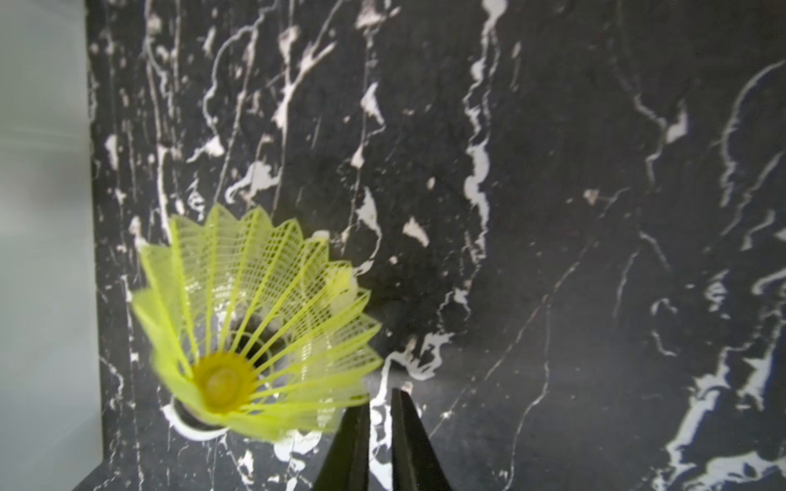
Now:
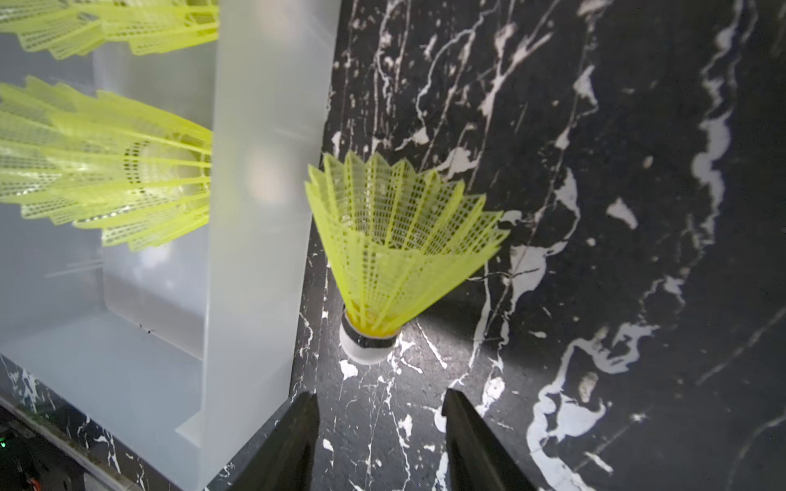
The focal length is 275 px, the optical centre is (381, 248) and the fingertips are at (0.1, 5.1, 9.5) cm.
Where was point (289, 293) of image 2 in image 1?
[80, 335]
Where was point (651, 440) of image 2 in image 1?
[458, 432]
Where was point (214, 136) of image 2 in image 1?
out of view
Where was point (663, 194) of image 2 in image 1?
[445, 214]
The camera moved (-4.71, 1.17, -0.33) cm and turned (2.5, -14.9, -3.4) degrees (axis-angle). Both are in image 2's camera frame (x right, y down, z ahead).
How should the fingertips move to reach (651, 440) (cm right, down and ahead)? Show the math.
In image 1: (458, 432)
Lens distortion: small
Corrected for the turn = (458, 432) rotated by (-2.5, 14.9, 3.4) degrees = (534, 480)
Disparity in x = 534 - 651 = -117 px
Pixels from centre = 534 - 381 = 153 px
Depth = (focal length * move right - pixels from centre * move ahead) / disparity = (275 * (-4.71) - 153 * (-0.33)) / (-117) = (-1295.25 - (-50.49)) / (-117) = -1244.76 / (-117) = 10.6 cm
Right of the camera: about 10.4 cm
Down from the camera: about 6.9 cm
From the fingertips = (right, down, depth) - fingertips = (10.4, 6.9, 10.6) - (0.1, 5.1, 9.5) = (10.3, 1.8, 1.1) cm
Between the fingers? no
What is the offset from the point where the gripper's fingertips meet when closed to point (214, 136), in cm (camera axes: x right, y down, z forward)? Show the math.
In image 1: out of view, so can't triangulate
Depth by eye: about 7.9 cm
Right of the camera: about -4.8 cm
Down from the camera: about -3.0 cm
From the fingertips = (right, down, depth) - fingertips = (-4.8, -3.0, 7.9) - (0.1, 5.1, 9.5) = (-4.9, -8.1, -1.6) cm
Between the fingers? no
